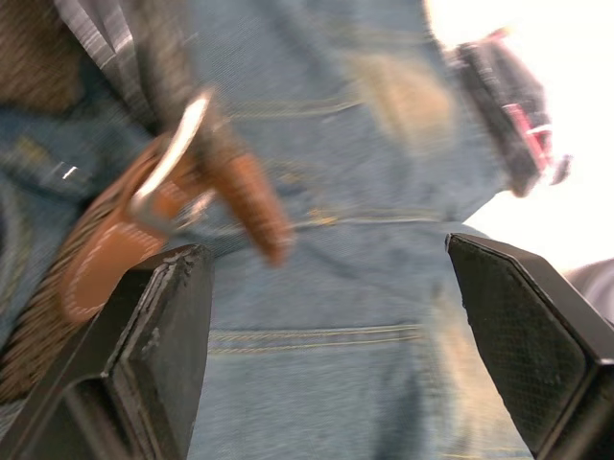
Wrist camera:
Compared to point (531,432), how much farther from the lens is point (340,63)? 23.2 cm.
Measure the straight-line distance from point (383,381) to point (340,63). 23.9 cm.
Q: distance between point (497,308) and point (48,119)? 17.4 cm.
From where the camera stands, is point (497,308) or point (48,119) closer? Point (497,308).
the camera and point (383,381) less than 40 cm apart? Yes.
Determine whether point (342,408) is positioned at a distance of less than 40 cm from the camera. Yes.
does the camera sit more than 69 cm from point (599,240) No.
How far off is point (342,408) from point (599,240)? 44.6 cm.
